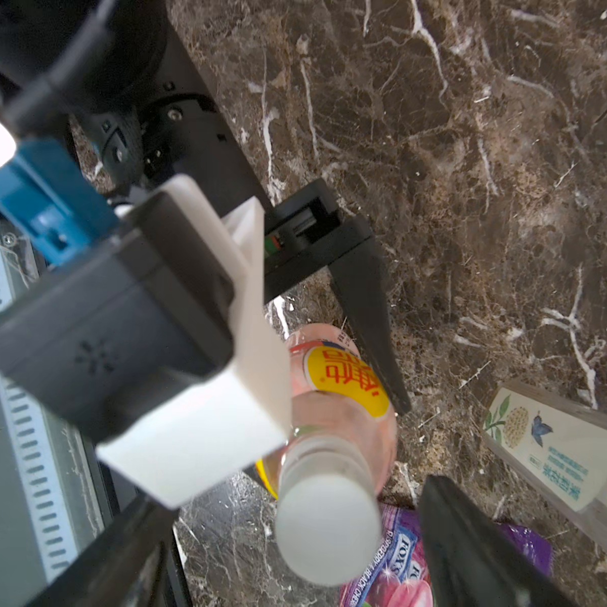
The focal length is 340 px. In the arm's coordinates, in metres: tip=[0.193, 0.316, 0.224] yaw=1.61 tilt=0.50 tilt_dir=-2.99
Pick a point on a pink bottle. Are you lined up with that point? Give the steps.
Pink bottle: pixel (326, 477)
Spot straight below the gripper: (302, 496)
Error right in the picture ≈ 0.006 m
Error up in the picture ≈ 0.010 m
Picture right, in the arm's axes = (cos(yaw), sin(yaw)) = (cos(1.61), sin(1.61)) = (-0.039, 0.999)
Picture up, in the arm's axes = (-sin(yaw), cos(yaw)) = (-0.999, -0.039)
Move = error right × picture right + error up × picture up = 0.006 × (-0.039, 0.999) + 0.010 × (-0.999, -0.039) = (-0.010, 0.006) m
Goal = tip + move = (0.193, 0.316) + (-0.010, 0.006) = (0.183, 0.322) m
Distance to move = √((-0.010)² + 0.006²) = 0.012 m
Lined up (within 0.02 m)? 0.012 < 0.02, so yes
